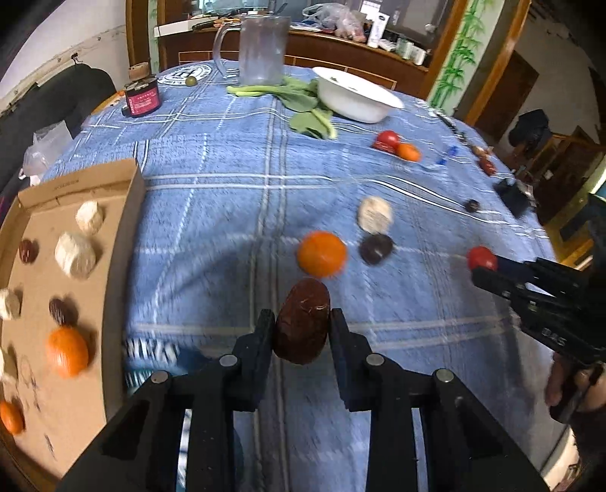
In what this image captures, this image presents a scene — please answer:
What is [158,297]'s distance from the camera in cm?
13.8

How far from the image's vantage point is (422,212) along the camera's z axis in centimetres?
22.9

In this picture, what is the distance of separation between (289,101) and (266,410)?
0.37 meters

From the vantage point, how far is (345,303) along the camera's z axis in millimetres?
162

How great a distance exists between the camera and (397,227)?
0.687 ft

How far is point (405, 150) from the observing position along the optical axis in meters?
0.26

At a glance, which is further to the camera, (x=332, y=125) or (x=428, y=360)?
(x=332, y=125)

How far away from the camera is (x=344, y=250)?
0.531 feet

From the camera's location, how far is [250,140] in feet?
0.72

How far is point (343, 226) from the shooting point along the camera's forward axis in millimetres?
196

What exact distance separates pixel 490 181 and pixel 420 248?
1.038ft

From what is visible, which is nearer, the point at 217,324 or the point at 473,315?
the point at 217,324

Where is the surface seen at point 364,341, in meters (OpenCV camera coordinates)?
(0.026, 0.036, 0.090)

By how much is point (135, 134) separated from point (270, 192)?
0.23 metres

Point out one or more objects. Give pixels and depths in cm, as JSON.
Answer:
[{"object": "cardboard box", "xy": [128, 211], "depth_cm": 13.8}, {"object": "dark fruit", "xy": [375, 248], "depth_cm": 17.1}, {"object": "dark red date", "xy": [302, 325], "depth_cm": 10.3}]

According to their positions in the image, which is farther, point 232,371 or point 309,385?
point 309,385

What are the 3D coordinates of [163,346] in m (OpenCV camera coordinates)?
(-0.091, 0.060, 0.124)
